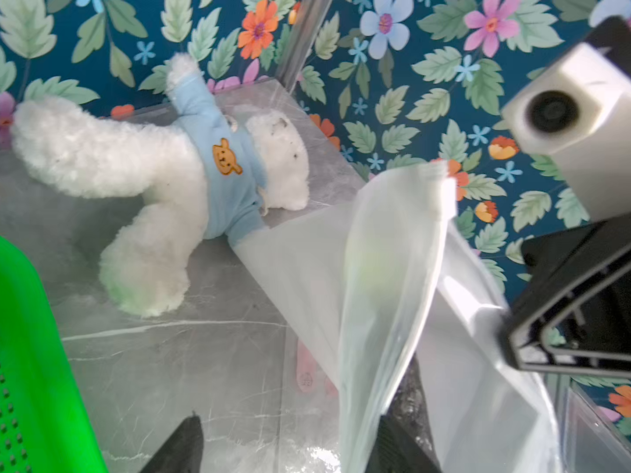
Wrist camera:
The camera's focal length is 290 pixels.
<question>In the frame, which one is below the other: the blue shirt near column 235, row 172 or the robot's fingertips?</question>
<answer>the robot's fingertips</answer>
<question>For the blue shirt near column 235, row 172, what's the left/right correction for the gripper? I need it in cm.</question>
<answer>6.6 cm left</answer>
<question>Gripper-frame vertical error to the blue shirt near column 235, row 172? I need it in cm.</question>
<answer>2.7 cm up</answer>
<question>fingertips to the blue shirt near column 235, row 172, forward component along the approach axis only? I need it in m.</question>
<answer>0.267 m</answer>
